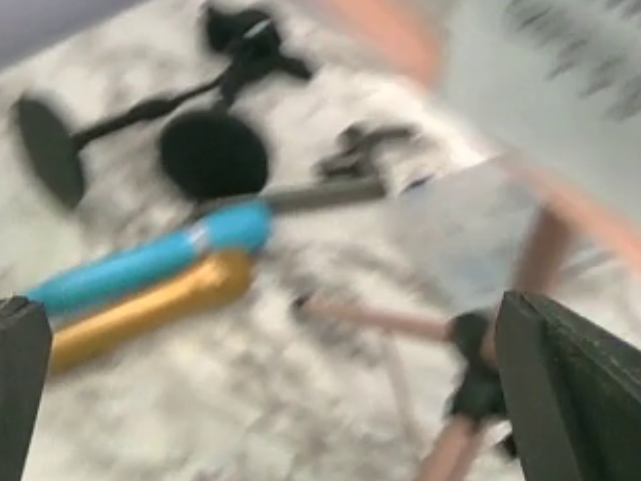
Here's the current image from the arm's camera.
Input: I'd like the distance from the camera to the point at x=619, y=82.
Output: That's 19.8 centimetres.
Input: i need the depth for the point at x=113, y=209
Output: 78.0 centimetres or so.
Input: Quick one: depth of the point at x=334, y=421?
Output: The camera is 65.3 centimetres from the point at x=334, y=421.
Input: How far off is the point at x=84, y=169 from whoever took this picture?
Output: Roughly 72.0 centimetres.
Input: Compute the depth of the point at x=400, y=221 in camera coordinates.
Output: Looks like 79.6 centimetres.
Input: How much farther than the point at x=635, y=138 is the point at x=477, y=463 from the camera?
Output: The gap is 44.2 centimetres.
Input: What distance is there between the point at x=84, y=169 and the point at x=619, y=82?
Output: Around 59.5 centimetres, point to point.
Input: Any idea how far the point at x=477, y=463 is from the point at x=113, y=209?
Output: ~40.4 centimetres
